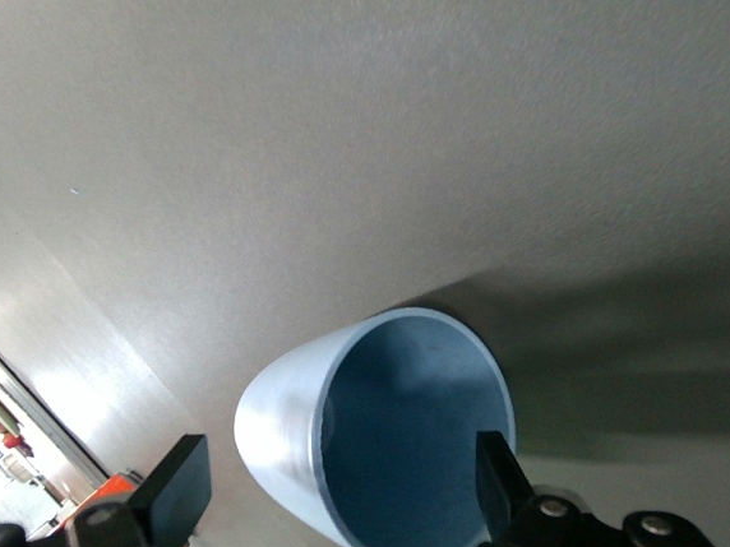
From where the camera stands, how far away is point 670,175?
0.351ft

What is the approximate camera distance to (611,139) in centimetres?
11.1

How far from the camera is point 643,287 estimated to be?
0.12m

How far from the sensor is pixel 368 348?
0.657 feet

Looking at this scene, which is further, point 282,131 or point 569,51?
point 282,131

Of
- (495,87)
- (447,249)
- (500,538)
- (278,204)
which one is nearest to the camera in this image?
(500,538)

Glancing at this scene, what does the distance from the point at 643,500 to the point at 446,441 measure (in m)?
0.07

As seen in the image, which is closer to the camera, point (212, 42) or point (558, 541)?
point (558, 541)

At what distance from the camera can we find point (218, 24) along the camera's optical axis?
16.5 cm

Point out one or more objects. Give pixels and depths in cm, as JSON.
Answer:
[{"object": "cup", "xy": [384, 460], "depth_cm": 19.9}]

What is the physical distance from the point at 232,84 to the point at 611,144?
0.13 m

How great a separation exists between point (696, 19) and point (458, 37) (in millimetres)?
49

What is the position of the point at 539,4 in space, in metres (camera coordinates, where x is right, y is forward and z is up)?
(0.037, 0.105, 0.057)

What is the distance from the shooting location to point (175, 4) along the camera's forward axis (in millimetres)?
172

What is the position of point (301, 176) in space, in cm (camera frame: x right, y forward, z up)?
(-2.3, 18.1, 3.5)

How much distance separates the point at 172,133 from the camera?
0.708ft

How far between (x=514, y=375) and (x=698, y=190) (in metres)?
0.09

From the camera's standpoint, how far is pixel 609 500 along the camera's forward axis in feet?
0.57
